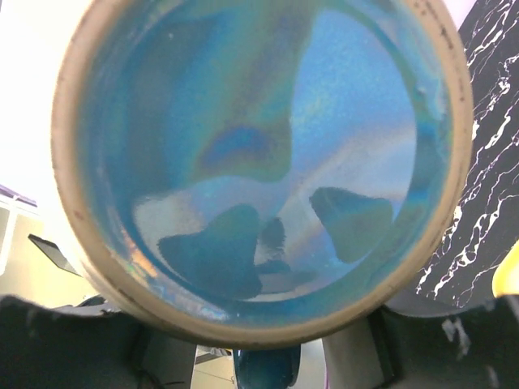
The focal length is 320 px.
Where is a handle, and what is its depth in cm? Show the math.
Position in the image: (268, 371)
Edge pixels: (234, 370), (299, 366)
Span in pixels = √((299 − 234)² + (370 − 366)²) = 65 px
Real span ≈ 2.0 cm
Depth = focal length × real span ÷ span in pixels = 320 × 2.0 ÷ 65 = 9.8 cm
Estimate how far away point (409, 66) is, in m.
0.067
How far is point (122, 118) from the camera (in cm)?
6.3
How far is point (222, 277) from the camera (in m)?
0.066
